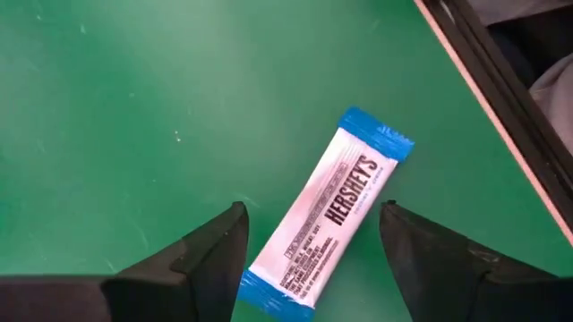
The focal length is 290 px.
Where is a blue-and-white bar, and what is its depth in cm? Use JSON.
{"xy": [327, 215], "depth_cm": 11.8}
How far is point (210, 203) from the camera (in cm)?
13.1
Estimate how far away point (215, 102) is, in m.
0.14
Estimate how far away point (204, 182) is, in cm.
13.2
